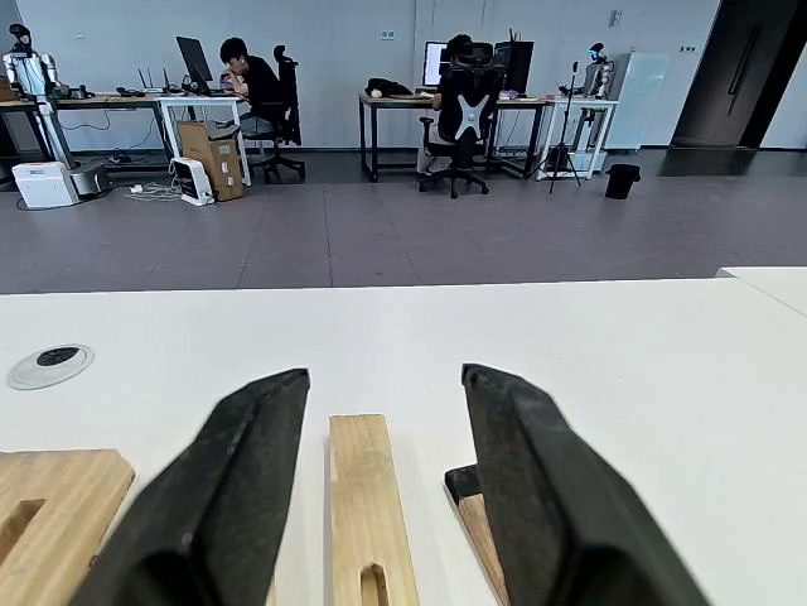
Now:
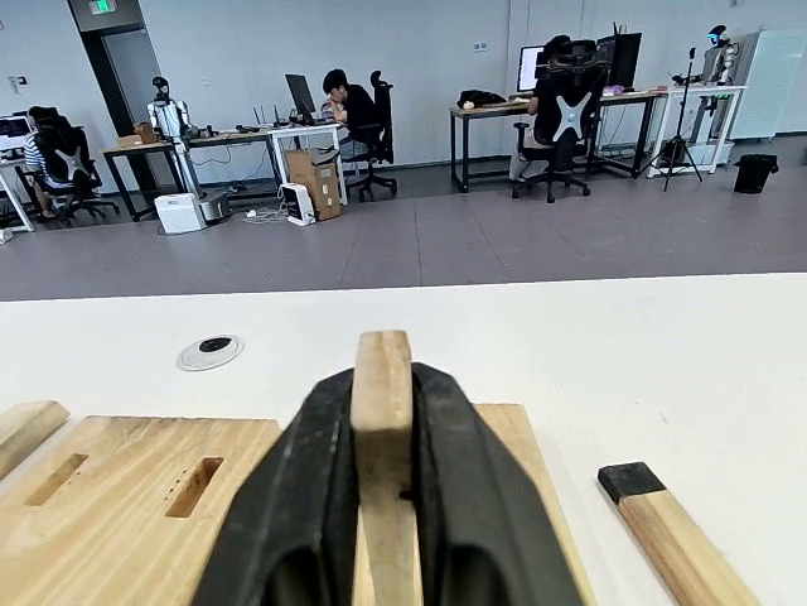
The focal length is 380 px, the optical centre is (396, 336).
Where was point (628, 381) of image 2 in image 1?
hidden
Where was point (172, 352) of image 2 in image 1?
[4, 368]
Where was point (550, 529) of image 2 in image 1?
on the gripper
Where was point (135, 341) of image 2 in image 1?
out of view
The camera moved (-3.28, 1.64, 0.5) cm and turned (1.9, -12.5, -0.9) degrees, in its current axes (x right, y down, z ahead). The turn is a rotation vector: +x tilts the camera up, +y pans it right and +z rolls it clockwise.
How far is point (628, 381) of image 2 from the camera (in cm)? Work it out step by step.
Match in image 1: hidden, so can't triangulate
Estimated depth ≈ 27.0 cm
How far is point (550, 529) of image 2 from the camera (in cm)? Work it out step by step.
Match in image 1: it moves with the camera, so can't triangulate
Estimated depth ≈ 5.7 cm
